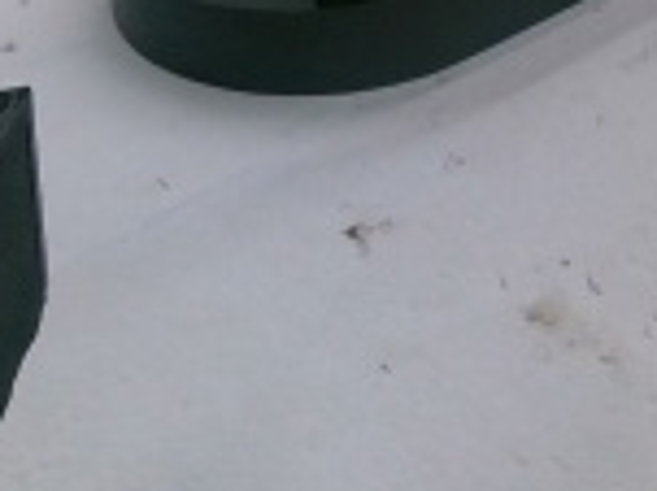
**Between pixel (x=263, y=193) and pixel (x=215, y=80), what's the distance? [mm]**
56mm

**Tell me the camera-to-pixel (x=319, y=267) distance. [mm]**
238mm

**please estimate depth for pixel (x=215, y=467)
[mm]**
197mm

